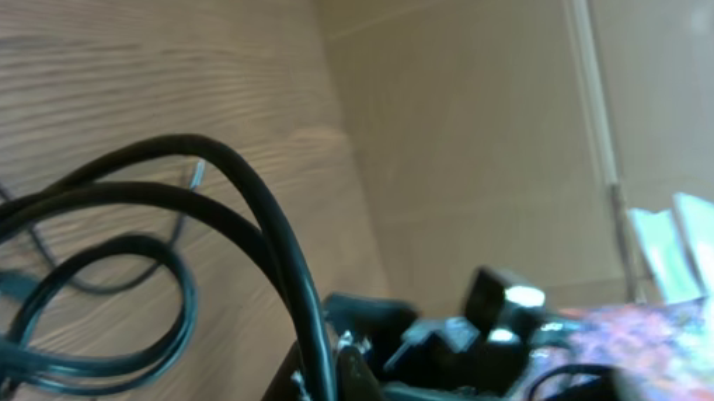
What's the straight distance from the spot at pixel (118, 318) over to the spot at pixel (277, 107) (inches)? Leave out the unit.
15.7

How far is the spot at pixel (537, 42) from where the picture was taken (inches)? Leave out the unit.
30.7

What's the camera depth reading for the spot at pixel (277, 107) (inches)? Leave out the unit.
26.4

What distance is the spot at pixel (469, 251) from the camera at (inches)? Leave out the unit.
35.4

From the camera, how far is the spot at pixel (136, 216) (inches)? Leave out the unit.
15.4

